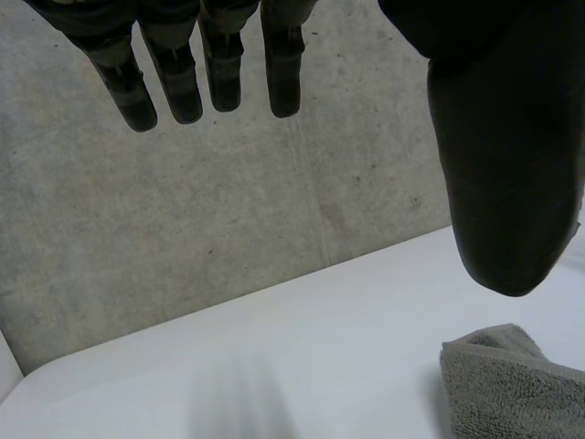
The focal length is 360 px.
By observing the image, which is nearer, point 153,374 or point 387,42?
point 153,374

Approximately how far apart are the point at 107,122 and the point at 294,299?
1.397 feet

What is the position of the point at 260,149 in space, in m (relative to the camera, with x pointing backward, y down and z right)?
(-0.643, -0.131, -0.060)

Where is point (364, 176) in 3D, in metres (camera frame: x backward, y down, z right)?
(-0.700, -0.091, 0.138)

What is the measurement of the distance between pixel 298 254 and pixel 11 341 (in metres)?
0.510

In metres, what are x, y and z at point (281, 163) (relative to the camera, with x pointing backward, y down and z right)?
(-0.656, -0.108, -0.022)

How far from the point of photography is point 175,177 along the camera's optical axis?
616 mm

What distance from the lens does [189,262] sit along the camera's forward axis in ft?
2.120

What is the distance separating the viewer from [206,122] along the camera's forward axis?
613 mm

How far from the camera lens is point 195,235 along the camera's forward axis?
0.641m

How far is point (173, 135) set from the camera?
604 millimetres

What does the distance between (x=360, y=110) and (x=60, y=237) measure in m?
0.570

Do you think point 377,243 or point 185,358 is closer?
point 185,358

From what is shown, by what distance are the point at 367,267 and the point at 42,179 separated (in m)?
0.568

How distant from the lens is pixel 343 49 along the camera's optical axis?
648 mm

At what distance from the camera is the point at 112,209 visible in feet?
1.972

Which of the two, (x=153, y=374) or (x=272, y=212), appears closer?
(x=153, y=374)

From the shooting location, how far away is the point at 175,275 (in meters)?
0.643

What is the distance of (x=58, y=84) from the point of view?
552 mm

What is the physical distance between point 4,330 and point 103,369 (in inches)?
8.01

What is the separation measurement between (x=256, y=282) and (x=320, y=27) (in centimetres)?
47.6
